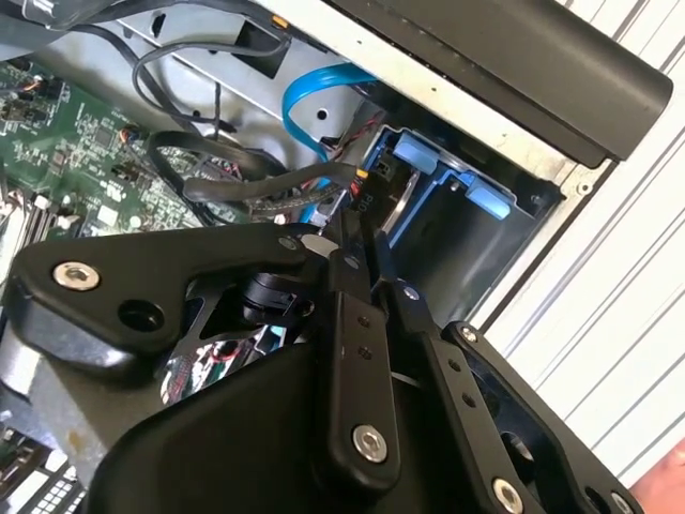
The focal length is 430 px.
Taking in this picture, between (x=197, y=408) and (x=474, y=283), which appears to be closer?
(x=197, y=408)

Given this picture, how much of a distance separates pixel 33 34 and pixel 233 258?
0.23m

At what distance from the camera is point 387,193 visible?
17.0 cm

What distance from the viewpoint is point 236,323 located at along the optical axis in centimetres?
10.6

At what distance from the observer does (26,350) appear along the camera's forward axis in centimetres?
6.6

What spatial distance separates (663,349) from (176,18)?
1.331ft

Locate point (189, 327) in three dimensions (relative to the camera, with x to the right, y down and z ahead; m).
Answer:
(-0.033, 0.016, 0.094)

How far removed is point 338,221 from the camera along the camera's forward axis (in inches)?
6.00

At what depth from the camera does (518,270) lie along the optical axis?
15.7 centimetres

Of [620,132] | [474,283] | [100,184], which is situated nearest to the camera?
[620,132]

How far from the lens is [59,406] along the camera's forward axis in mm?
65

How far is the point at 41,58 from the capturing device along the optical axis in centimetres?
30.1

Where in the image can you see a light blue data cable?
(304, 84)

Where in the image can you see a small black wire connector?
(367, 194)

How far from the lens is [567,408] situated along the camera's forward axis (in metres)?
0.36

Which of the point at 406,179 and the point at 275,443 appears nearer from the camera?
the point at 275,443

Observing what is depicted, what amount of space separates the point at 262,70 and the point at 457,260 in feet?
0.45

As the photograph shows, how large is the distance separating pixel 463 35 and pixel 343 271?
84mm

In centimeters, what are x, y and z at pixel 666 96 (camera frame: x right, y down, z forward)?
(10.6, -5.1, 13.7)
